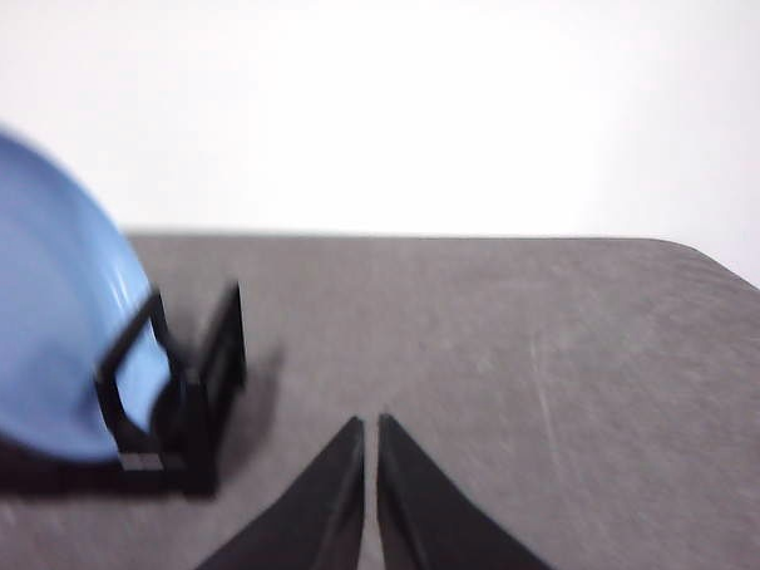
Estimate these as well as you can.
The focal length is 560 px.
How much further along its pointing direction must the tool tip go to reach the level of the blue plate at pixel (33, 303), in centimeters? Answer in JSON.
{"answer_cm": 21.1}
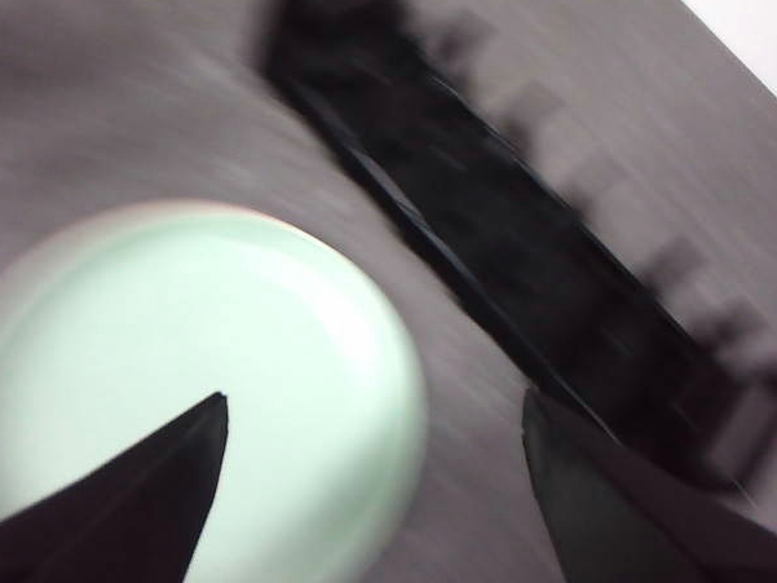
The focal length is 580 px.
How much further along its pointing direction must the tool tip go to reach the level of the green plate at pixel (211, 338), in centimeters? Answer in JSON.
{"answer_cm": 17.5}
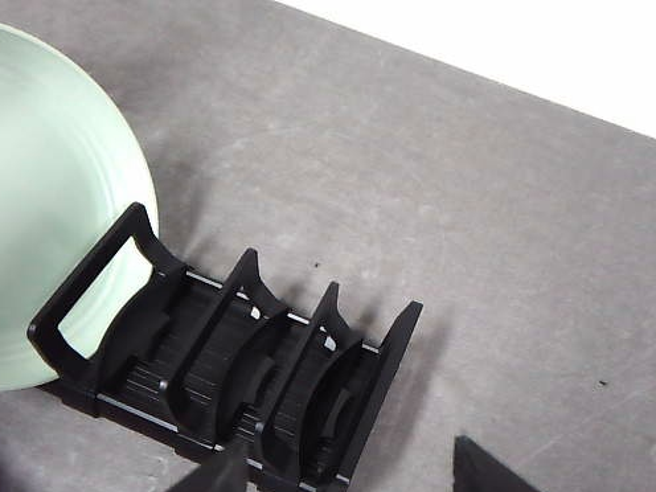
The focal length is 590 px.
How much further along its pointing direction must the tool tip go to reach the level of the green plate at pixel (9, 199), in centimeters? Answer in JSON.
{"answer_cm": 25.2}
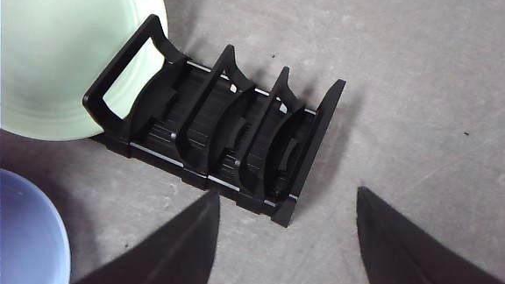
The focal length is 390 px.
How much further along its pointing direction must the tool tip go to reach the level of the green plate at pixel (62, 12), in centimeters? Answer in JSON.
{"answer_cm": 25.0}
